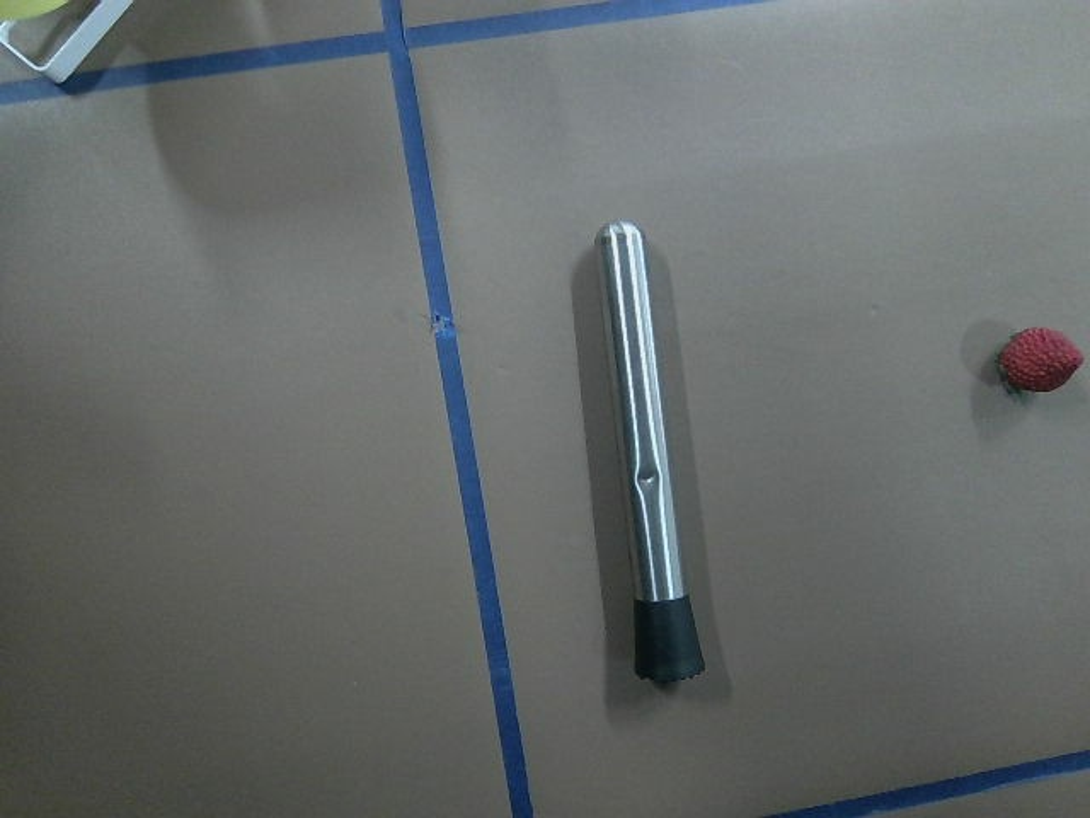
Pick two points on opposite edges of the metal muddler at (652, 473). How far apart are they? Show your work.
Physical span ≈ 20.6 cm
Endpoints: (631, 224), (671, 680)
Span in the image = √((671 − 631)² + (680 − 224)²) = 458 px
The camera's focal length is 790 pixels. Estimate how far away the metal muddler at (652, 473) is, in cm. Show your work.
Distance from the camera = focal length × physical span ÷ span in the image = 790 × 20.6 ÷ 458 = 35.5 cm
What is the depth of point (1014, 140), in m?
0.389
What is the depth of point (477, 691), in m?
0.371
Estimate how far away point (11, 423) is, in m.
0.356
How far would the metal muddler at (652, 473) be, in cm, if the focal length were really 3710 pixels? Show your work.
Distance from the camera = focal length × physical span ÷ span in the image = 3710 × 20.6 ÷ 458 = 166.9 cm
